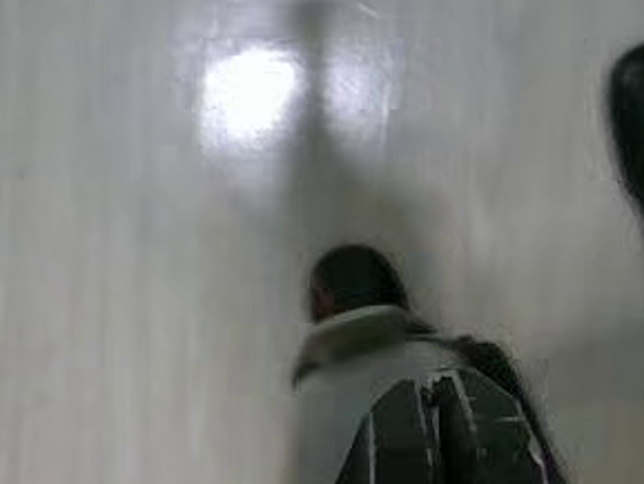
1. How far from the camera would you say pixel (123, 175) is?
About 63.5 centimetres
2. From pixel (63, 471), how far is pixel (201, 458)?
About 10.0 centimetres
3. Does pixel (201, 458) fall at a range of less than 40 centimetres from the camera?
No
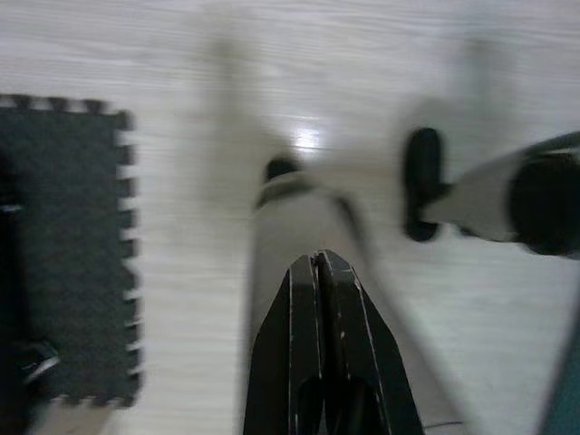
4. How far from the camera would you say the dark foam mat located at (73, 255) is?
About 57.1 centimetres
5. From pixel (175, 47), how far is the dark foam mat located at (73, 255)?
About 34.6 centimetres
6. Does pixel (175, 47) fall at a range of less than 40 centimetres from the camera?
No
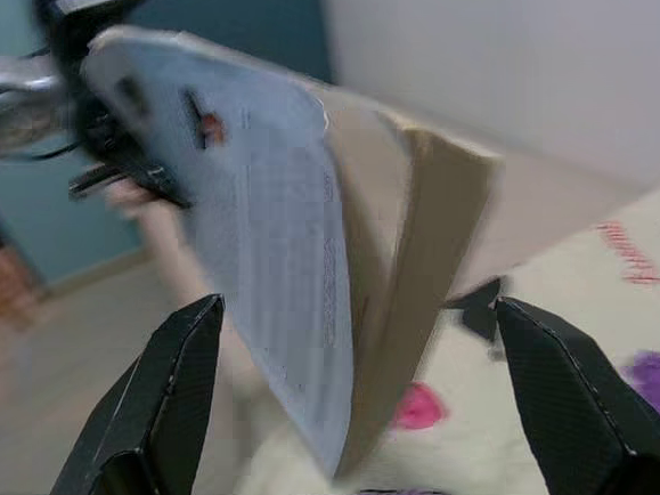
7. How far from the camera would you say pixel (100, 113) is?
About 26.9 centimetres
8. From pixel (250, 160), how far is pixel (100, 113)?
About 13.8 centimetres
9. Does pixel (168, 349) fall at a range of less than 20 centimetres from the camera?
Yes
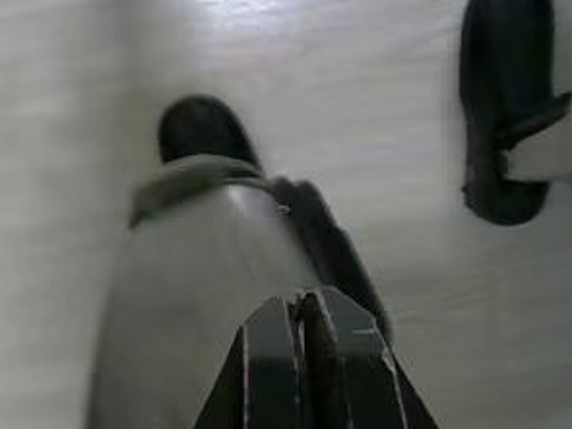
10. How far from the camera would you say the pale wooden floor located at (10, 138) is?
About 57.9 centimetres
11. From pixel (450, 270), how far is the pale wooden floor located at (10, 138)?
About 35.4 centimetres
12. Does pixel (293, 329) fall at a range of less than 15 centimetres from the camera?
Yes
